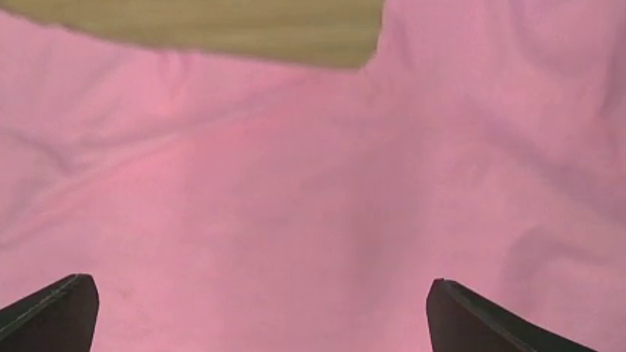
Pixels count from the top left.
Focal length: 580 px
How much more forward travel do the fingers need to be level with the light pink t-shirt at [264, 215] in cm?
=> Around 17.4 centimeters to go.
